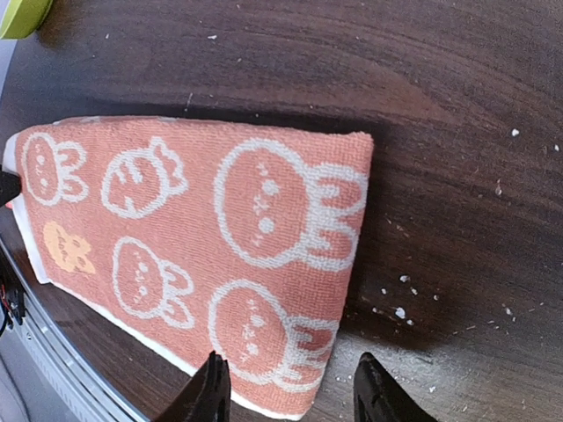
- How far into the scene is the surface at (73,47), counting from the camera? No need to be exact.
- 0.21 m.
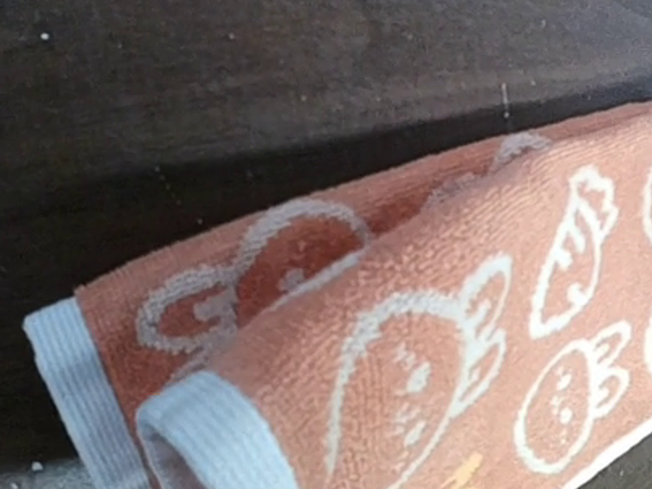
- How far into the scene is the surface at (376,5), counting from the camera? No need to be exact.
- 0.14 m.
